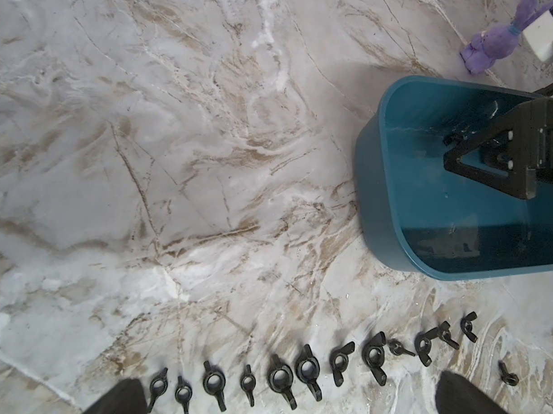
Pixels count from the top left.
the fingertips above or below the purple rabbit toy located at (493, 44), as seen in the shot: below
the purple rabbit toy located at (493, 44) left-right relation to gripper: right
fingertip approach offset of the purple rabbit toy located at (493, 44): 32.0 centimeters
